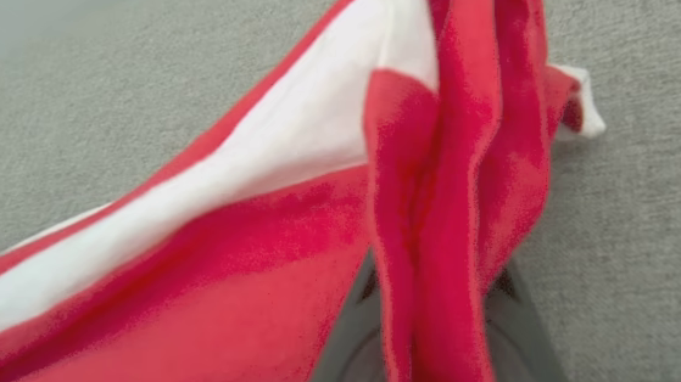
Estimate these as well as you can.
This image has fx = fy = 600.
(1) Is the spot at (1, 15) nearer the camera than the garment at (182, 336) is? Answer yes or no.
Solution: No
(2) Is the spot at (171, 125) nearer the camera than the spot at (73, 297) is? Answer yes or no.
Solution: No
(3) Pick the nearer of the spot at (612, 380) and the spot at (138, 331).
Solution: The spot at (612, 380) is closer to the camera.
(4) What's the distance from my viewpoint to the spot at (563, 292)? In centimetres, please.
Solution: 12.7 cm or so.
(5) I want to know how far the spot at (589, 282) is from the camera. In centimetres, please.
Solution: Roughly 12.5 cm from the viewpoint.
(6) What's the spatial distance between the garment at (182, 336) and the spot at (612, 380)? In centimetres, please.
Solution: Around 8.9 cm.
(7) Measure how far the spot at (1, 15) and the spot at (138, 331) are from each other. In centimetres, please.
Solution: About 84.9 cm, straight-line.
